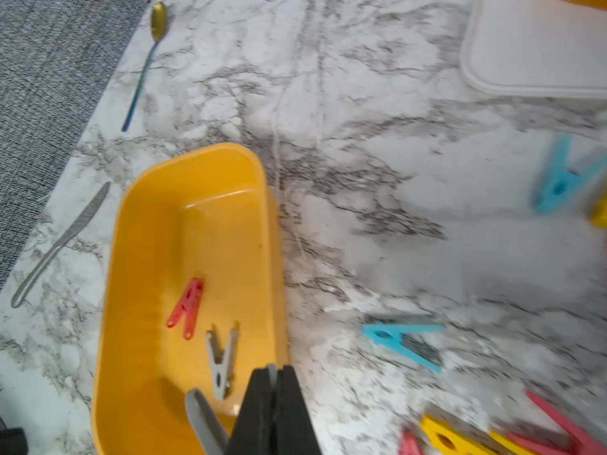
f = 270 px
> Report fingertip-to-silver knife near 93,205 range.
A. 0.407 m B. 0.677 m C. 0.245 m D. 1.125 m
A
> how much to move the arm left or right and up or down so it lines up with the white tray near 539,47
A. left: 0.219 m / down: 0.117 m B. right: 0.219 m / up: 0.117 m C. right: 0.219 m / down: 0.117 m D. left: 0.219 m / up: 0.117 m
B
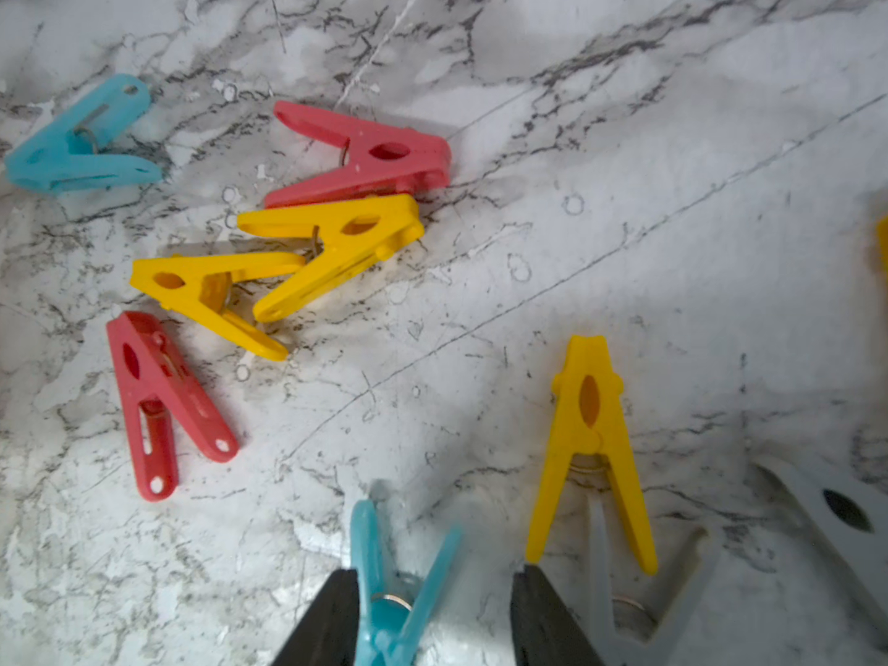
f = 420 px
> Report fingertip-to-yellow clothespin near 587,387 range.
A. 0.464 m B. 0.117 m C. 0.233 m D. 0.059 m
D
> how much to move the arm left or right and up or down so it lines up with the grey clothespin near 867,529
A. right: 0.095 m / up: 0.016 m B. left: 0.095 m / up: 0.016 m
A
